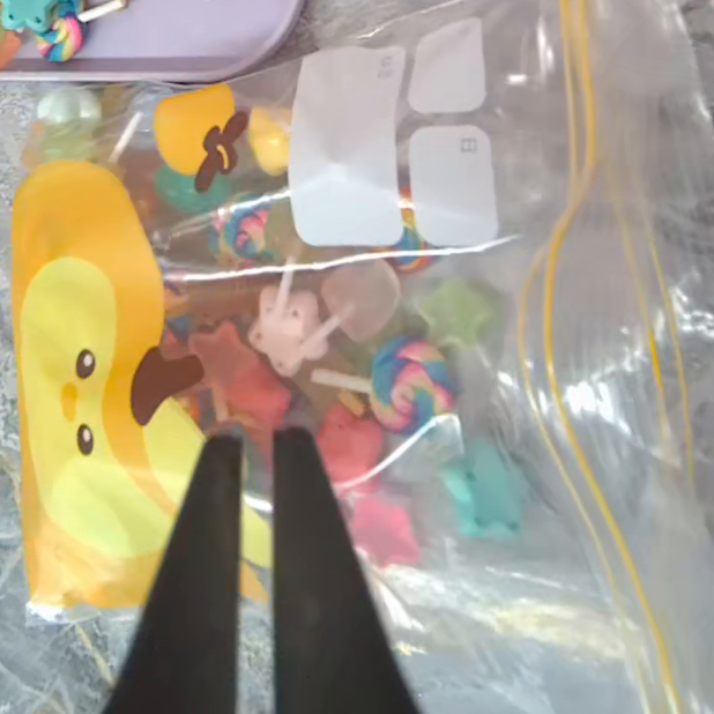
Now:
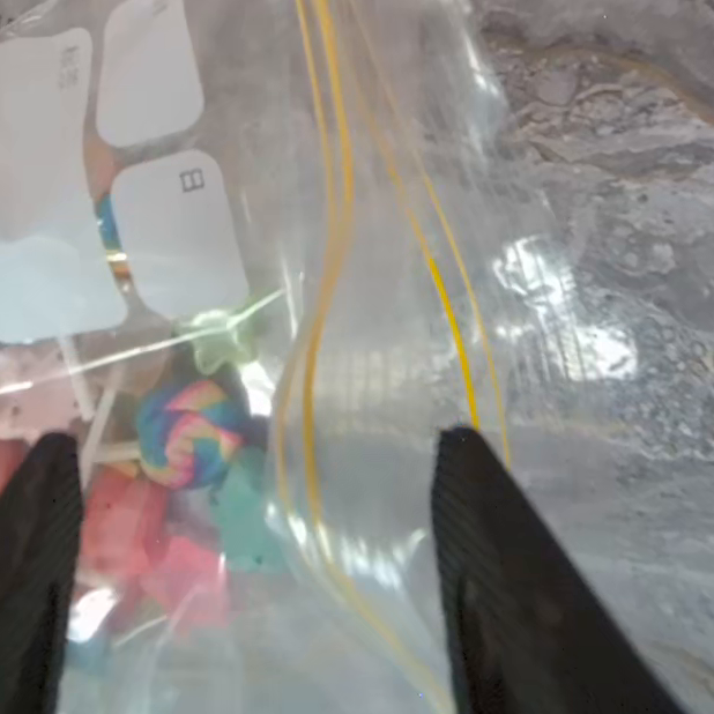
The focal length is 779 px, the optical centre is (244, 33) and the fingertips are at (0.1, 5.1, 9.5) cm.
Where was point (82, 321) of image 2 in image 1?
[369, 235]
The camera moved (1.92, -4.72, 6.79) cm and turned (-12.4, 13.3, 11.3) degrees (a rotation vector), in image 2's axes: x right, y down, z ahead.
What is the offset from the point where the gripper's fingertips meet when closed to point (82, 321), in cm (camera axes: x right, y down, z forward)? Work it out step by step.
Same point in image 1: (369, 235)
Lens distortion: small
Corrected for the turn = (369, 235) rotated by (12.4, -13.3, -11.3) degrees = (206, 51)
Shift in y = 51 − 321 = -270 px
Pixels from centre = 51 − 33 = 18 px
Depth = (focal length × move down − pixels from centre × move ahead) ÷ shift = (779 × (-4.72) − 18 × 6.79) ÷ (-270) = (-3676.88 − 122.22) ÷ (-270) = -3799.1 ÷ (-270) = 14.1 cm
Right of the camera ≈ -2.9 cm
Down from the camera ≈ 4.9 cm
Offset = (right, down, depth) − fingertips = (-2.9, 4.9, 14.1) − (0.1, 5.1, 9.5) = (-3.0, -0.2, 4.6) cm
If I closed now, would that point be between the fingertips? no
